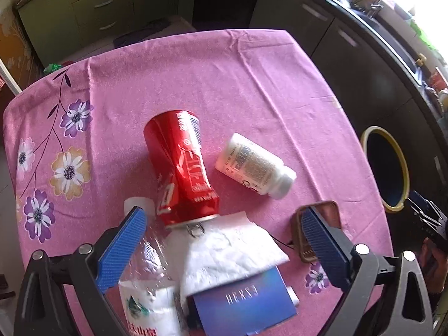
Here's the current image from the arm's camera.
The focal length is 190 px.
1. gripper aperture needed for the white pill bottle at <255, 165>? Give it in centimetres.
approximately 4.5 centimetres
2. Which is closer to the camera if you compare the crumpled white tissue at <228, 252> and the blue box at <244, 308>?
the blue box
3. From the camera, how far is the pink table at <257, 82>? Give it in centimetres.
approximately 30.0 centimetres
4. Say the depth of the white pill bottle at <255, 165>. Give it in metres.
approximately 0.194 metres
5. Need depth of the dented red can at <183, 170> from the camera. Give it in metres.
approximately 0.156 metres
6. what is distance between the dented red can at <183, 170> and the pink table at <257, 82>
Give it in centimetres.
approximately 21.4 centimetres
